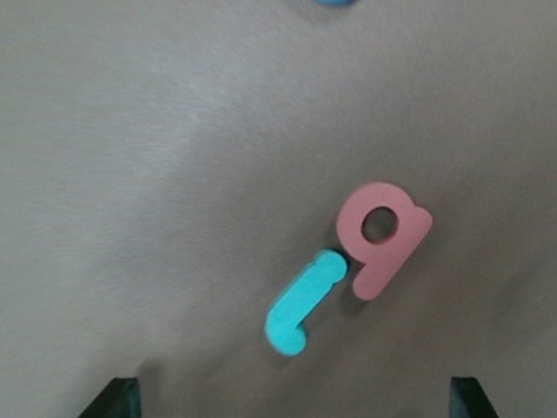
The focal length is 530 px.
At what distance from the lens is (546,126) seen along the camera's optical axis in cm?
15.7

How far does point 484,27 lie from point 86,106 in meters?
0.123

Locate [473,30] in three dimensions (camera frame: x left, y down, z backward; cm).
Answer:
(-6.1, -5.5, -15.6)

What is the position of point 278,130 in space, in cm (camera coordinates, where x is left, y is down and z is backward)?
(0.0, -2.4, -15.9)

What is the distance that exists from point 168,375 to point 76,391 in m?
0.027

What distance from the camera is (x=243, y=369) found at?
163 millimetres

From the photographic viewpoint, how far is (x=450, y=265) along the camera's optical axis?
0.161 m

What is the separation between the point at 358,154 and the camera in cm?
15.9

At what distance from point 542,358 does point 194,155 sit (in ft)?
0.416

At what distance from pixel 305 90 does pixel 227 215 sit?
0.044 metres

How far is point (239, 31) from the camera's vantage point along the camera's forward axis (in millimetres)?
157

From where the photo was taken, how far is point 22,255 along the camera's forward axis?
0.162 m

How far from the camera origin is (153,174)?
0.160m

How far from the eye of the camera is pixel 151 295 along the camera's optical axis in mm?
162

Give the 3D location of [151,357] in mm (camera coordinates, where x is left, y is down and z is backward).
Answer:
(38, 45, -164)

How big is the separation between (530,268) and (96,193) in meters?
0.135

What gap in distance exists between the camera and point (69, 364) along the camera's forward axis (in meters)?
0.164

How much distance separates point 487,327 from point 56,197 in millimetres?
137
